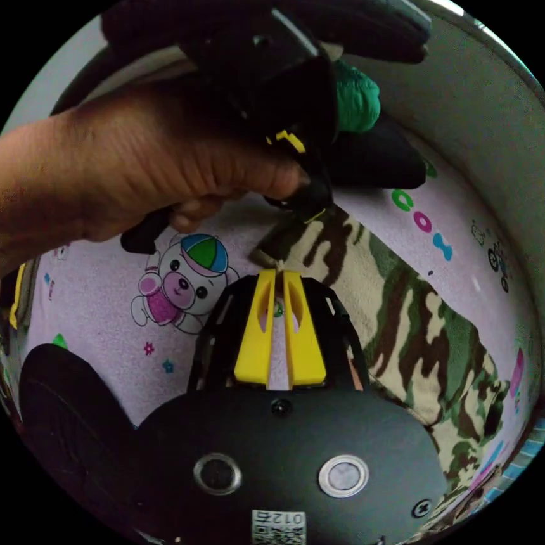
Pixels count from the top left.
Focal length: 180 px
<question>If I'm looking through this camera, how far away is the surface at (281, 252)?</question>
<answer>about 0.185 metres</answer>
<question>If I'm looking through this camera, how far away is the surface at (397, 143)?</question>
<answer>about 0.147 metres</answer>
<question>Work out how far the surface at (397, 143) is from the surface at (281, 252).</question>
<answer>about 0.200 metres</answer>
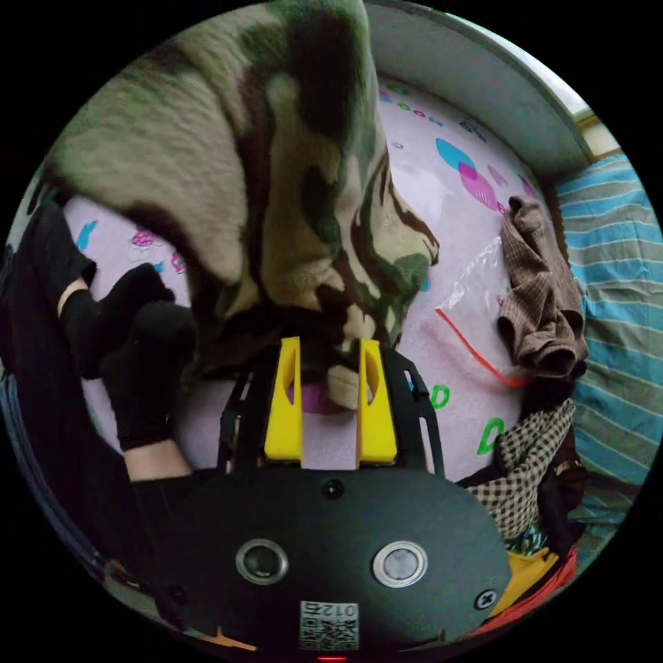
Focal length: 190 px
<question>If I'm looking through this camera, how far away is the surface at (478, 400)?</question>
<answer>about 0.243 metres</answer>
